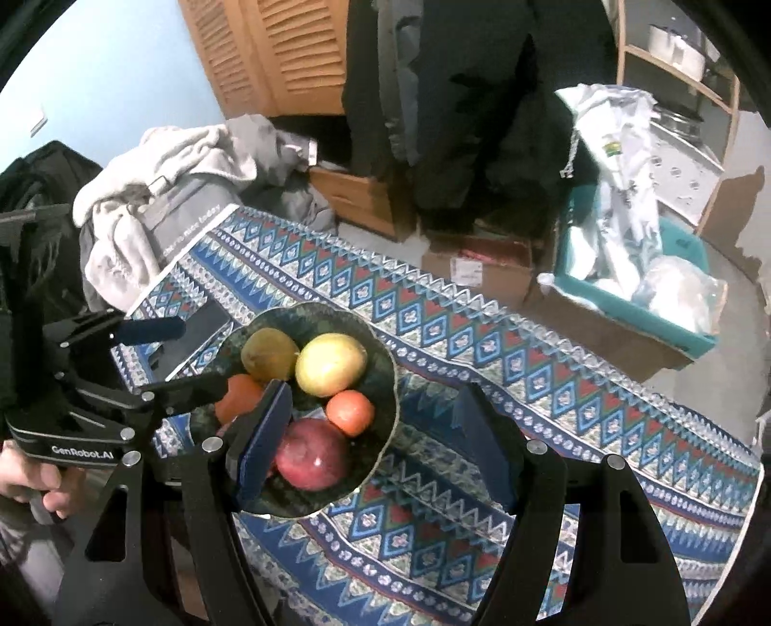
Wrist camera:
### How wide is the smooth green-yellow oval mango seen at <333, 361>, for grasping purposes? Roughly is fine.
About 75mm.

